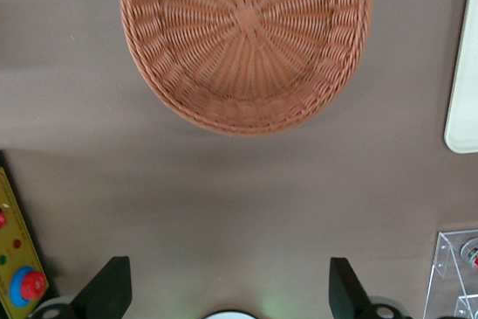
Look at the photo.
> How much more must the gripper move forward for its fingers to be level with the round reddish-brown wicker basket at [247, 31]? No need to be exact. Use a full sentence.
To be level with the round reddish-brown wicker basket at [247, 31], the gripper must still advance 31 centimeters.
